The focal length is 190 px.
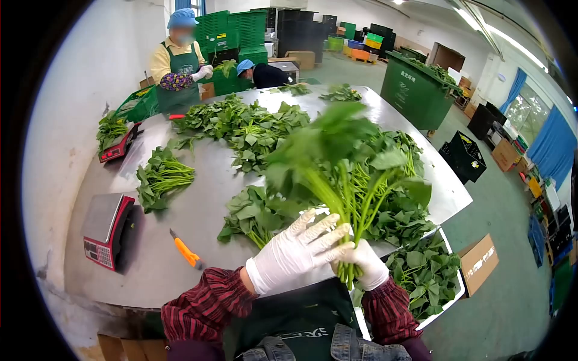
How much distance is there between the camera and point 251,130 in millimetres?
738

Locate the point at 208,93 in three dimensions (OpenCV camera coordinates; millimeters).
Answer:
(-1309, -1296, 1985)

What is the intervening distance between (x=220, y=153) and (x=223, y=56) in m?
2.067

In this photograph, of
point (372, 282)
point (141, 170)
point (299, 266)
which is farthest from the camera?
point (141, 170)

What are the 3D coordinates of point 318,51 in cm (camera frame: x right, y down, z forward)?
(28.7, -316.4, 335.8)

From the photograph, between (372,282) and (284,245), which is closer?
(284,245)

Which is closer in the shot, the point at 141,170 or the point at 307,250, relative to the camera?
the point at 307,250

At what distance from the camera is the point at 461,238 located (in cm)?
151.6

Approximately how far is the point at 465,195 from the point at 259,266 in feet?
3.656

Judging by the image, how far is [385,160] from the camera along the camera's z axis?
349 mm

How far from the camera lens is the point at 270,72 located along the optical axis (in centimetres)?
177.5

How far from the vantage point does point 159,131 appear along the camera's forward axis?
34.09 inches

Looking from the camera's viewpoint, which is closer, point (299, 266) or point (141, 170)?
point (299, 266)

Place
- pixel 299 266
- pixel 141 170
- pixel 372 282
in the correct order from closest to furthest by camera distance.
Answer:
pixel 299 266 < pixel 372 282 < pixel 141 170

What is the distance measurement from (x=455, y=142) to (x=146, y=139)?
323.6 cm

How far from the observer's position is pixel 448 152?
2.068 metres

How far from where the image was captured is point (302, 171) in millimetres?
321

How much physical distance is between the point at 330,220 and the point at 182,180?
64.8 centimetres

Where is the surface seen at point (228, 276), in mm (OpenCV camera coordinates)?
(-129, 144, 265)

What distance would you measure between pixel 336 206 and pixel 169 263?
63.7 cm

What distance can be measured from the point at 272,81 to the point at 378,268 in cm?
212.7

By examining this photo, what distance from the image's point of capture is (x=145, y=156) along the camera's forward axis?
0.787 meters

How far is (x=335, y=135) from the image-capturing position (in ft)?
1.024
